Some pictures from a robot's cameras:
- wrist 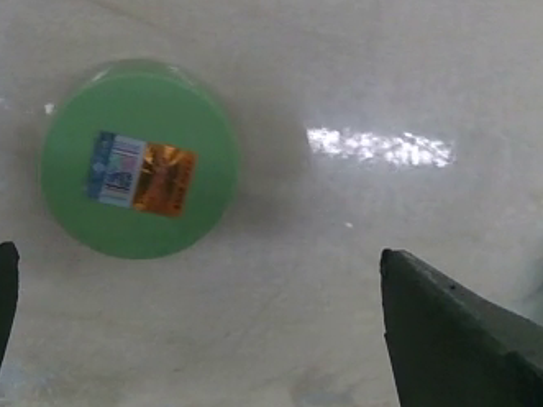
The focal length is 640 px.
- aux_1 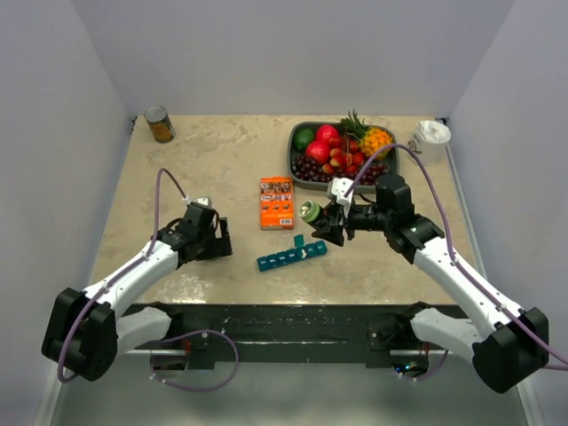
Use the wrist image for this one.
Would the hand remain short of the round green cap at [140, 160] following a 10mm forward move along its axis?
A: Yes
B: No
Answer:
A
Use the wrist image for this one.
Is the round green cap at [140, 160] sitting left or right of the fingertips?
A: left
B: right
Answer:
A
